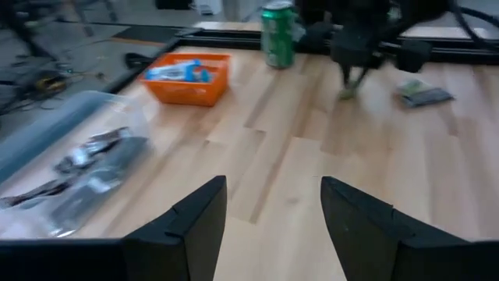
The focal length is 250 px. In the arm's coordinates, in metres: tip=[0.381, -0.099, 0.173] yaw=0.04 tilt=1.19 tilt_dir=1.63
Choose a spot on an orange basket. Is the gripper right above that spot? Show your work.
Orange basket: pixel (174, 92)
Spot straight below the gripper: below the picture
Gap right in the picture ≈ -0.163 m
Gap up in the picture ≈ 0.339 m
Picture right, in the arm's axes = (cos(yaw), sin(yaw)) = (cos(0.04), sin(0.04)) = (0.999, 0.040)
Picture up, in the arm's axes = (-sin(yaw), cos(yaw)) = (-0.040, 0.999)
Move = gap right × picture right + gap up × picture up = -0.163 × (0.999, 0.040) + 0.339 × (-0.040, 0.999) = (-0.176, 0.332) m
Target = tip + move = (0.381, -0.099) + (-0.176, 0.332) = (0.205, 0.233) m
Length of the move = √((-0.176)² + 0.332²) = 0.376 m
Lined up (within 0.02 m)? 0.376 ≥ 0.02, so no
